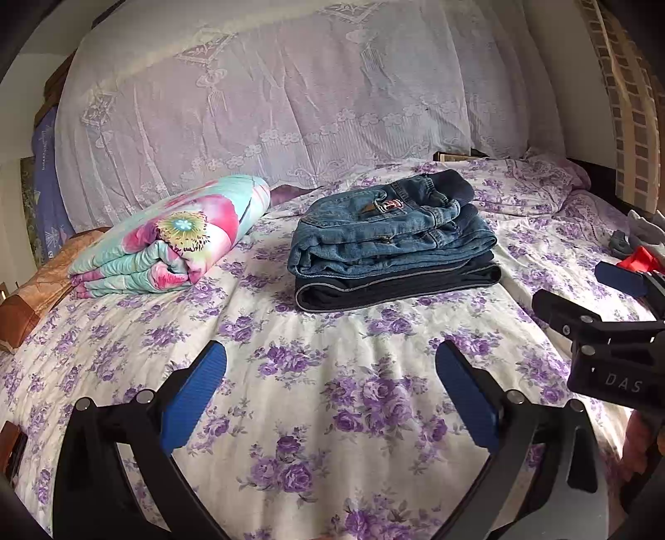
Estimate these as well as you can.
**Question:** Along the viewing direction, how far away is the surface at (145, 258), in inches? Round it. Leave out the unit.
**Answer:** 13

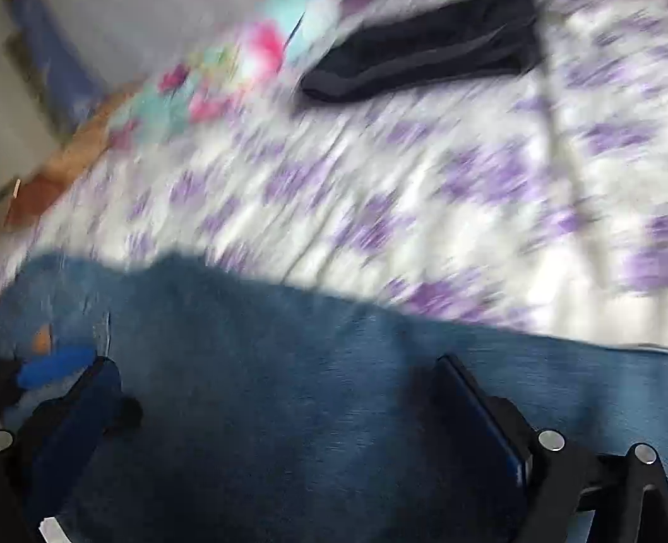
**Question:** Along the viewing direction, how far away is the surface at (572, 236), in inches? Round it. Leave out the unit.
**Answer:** 6

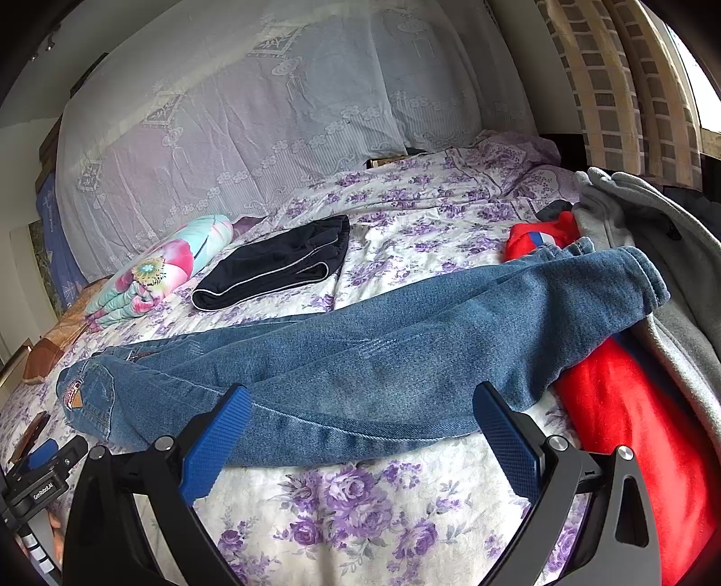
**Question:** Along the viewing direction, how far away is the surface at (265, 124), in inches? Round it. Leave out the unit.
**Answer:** 26

